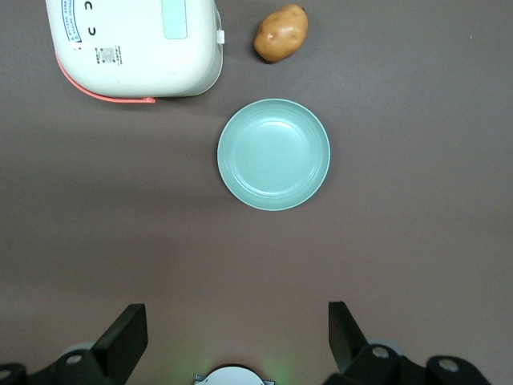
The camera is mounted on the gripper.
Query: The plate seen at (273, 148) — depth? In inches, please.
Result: ~21.8 inches
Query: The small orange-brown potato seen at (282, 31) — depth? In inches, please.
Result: ~18.2 inches
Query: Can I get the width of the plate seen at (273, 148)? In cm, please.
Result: ~19.9 centimeters
